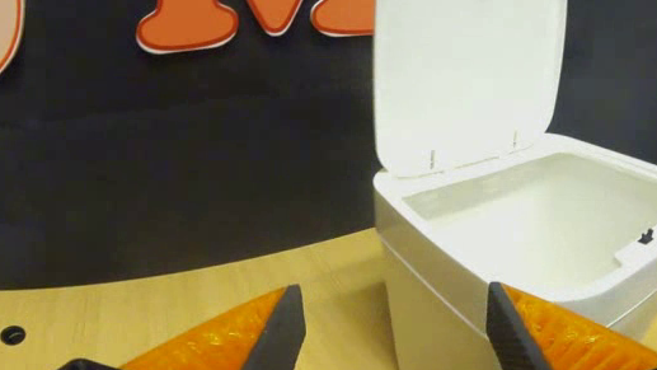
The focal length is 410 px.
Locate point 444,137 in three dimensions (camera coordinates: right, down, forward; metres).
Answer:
(0.095, -0.043, 0.322)

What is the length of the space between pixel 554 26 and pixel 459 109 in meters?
0.132

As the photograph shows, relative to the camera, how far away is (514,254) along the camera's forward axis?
1.241 feet

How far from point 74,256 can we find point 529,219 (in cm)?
60.4

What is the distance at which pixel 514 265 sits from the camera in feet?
1.256

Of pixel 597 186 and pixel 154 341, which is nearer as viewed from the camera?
pixel 597 186

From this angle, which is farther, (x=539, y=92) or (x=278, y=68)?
(x=278, y=68)

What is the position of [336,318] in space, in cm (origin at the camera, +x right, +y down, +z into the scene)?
(0.5, 23.1, 58.9)

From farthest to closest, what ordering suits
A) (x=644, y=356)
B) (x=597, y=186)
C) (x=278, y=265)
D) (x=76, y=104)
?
(x=278, y=265) > (x=76, y=104) > (x=597, y=186) > (x=644, y=356)

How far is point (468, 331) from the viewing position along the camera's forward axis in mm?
214

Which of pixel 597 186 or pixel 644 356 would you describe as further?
pixel 597 186

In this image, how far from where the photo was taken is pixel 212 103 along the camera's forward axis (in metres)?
0.481

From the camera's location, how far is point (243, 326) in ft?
0.394

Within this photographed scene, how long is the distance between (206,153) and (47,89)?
22.9cm

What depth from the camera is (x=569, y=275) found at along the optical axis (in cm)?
36.2

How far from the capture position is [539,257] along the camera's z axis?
37.2 centimetres

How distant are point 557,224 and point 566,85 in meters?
0.467

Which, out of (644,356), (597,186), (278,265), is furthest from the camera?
(278,265)

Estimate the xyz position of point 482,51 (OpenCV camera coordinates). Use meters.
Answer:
(0.123, -0.120, 0.293)

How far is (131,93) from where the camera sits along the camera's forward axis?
43.4 centimetres

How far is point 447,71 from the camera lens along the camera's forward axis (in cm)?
29.4

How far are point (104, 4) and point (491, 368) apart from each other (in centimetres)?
50.7

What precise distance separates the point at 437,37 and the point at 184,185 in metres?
0.397
